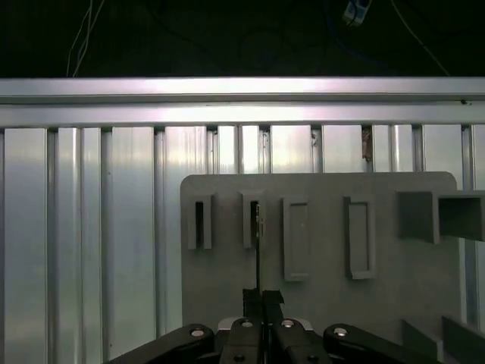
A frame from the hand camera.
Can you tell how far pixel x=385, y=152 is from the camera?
9 inches
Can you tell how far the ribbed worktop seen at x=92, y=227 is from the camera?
9 inches
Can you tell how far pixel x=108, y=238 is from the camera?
9 inches
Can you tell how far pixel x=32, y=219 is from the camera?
9 inches
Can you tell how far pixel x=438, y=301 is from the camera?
9 inches
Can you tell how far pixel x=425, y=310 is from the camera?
9 inches
